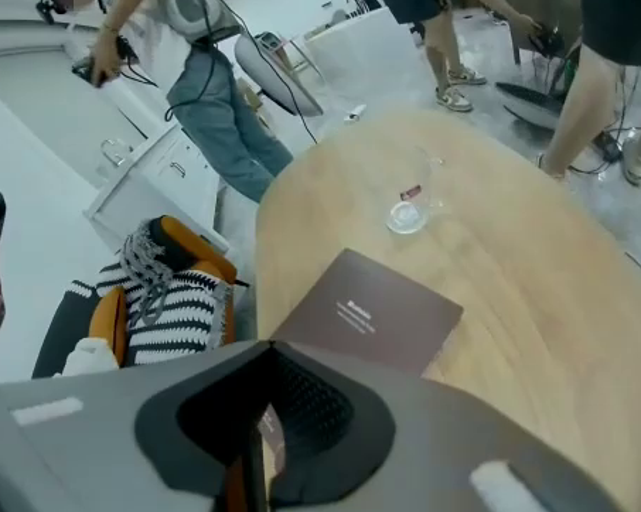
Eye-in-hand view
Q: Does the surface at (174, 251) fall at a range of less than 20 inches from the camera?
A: nope
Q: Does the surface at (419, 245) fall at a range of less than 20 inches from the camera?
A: yep
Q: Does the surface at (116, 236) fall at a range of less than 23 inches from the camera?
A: nope
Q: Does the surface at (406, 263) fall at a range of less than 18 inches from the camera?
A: yep
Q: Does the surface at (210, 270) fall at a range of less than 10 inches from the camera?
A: nope
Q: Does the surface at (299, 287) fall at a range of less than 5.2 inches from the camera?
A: nope
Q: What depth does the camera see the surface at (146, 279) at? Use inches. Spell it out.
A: twenty-five inches
